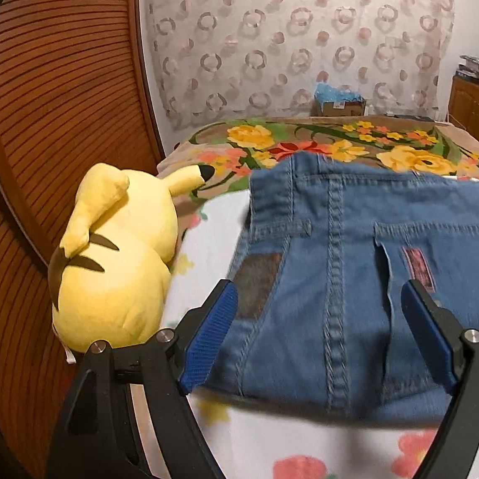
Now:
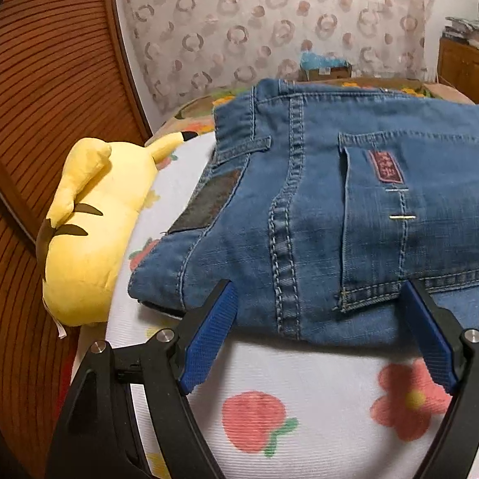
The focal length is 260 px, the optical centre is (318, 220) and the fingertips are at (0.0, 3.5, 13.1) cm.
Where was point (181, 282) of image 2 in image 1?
[240, 376]
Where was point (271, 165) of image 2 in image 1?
[311, 253]
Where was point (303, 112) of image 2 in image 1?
[342, 197]
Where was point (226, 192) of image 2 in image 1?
[270, 280]
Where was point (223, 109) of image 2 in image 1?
[259, 180]
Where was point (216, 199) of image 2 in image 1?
[260, 286]
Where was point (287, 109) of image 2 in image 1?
[326, 193]
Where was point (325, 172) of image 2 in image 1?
[363, 267]
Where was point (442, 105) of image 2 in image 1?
[468, 190]
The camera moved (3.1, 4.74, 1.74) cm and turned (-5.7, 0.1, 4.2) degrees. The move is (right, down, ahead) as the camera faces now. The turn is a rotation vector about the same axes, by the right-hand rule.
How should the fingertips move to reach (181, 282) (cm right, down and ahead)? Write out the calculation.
In image 1: (240, 376)
Lens distortion: large, but it mostly cancels out here
Corrected for the turn = (240, 376) rotated by (5.7, -0.1, -4.2) degrees = (254, 348)
Parallax in x = 254 - 181 = 73 px
Pixels from centre = 254 - 318 = -64 px
Depth = (focal length * move right - pixels from centre * move ahead) / parallax = (260 * 3.1 - (-64) * 1.74) / 73 = (806 - (-111.36)) / 73 = 917.36 / 73 = 12.6 cm
Right of the camera: about -7.5 cm
Down from the camera: about 3.4 cm
From the fingertips = (right, down, depth) - fingertips = (-7.5, 3.4, 12.6) - (0.0, 3.5, 13.1) = (-7.5, -0.1, -0.5) cm
Would the fingertips close on that exact spot? no
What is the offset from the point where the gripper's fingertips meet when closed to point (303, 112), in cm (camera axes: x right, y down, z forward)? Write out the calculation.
In image 1: (342, 197)
Lens distortion: too large to triangulate
Depth by eye: about 20.6 cm
Right of the camera: about -1.2 cm
Down from the camera: about -9.1 cm
From the fingertips = (right, down, depth) - fingertips = (-1.2, -9.1, 20.6) - (0.0, 3.5, 13.1) = (-1.2, -12.6, 7.5) cm
Would the fingertips close on that exact spot? no
